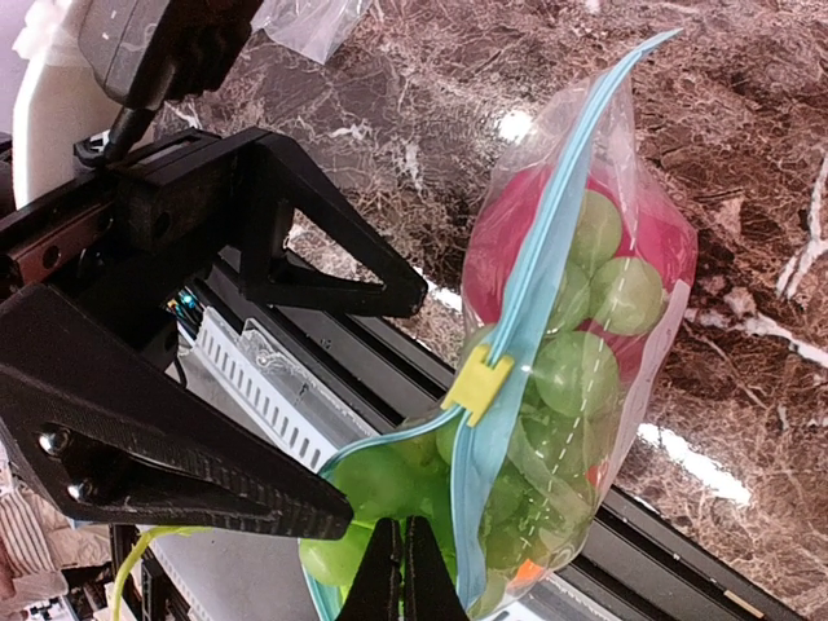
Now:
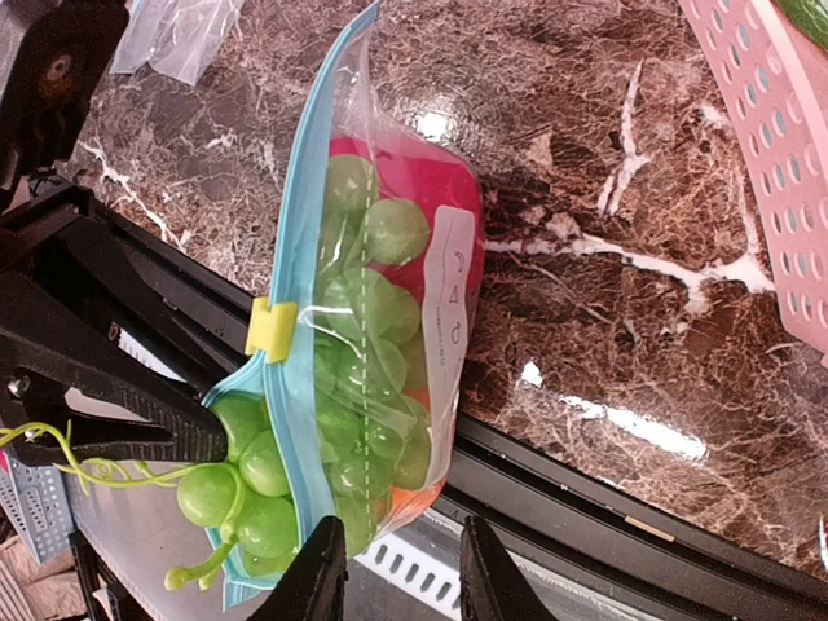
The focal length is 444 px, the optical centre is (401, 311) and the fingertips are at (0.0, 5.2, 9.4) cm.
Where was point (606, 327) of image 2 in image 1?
[760, 412]
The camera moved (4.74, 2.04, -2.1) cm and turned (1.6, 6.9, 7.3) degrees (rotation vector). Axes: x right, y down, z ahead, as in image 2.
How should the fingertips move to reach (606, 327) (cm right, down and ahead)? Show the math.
Match in image 1: (760, 412)
Lens distortion: too large to triangulate
Estimated depth ≈ 17.4 cm
Right of the camera ≈ 8.6 cm
Down from the camera ≈ 0.7 cm
Offset = (right, down, depth) − fingertips = (8.6, 0.7, 17.4) − (0.0, 5.2, 9.4) = (8.6, -4.5, 8.0) cm
Between the fingers? no
